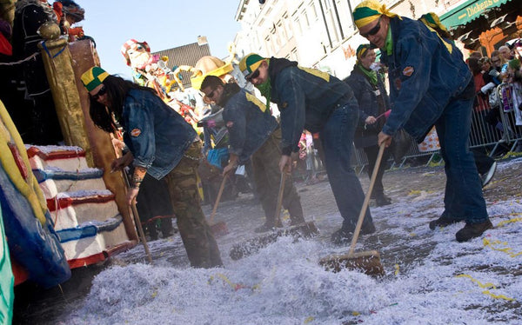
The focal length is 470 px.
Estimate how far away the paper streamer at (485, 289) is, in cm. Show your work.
Endpoints: (458, 274), (514, 301)
Physical size ≈ 31.0 cm
Size in the image = √((514 - 458)² + (301 - 274)²) = 62 px
Depth = focal length × physical size / size in the image = 470 × 31.0 / 62 = 235.0 cm
